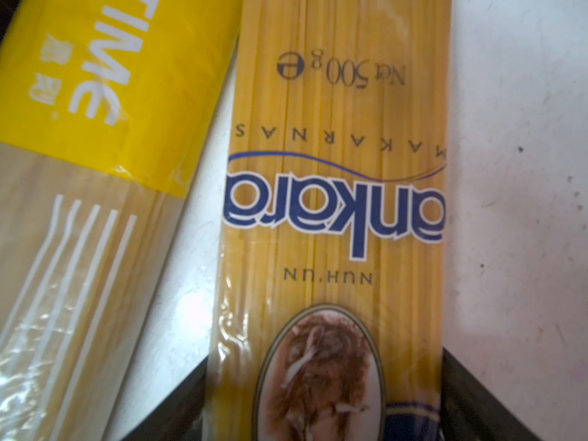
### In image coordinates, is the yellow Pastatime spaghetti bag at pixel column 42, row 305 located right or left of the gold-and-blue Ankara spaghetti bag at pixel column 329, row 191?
left

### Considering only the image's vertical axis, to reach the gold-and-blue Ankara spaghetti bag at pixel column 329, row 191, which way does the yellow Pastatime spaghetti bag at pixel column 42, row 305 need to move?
up

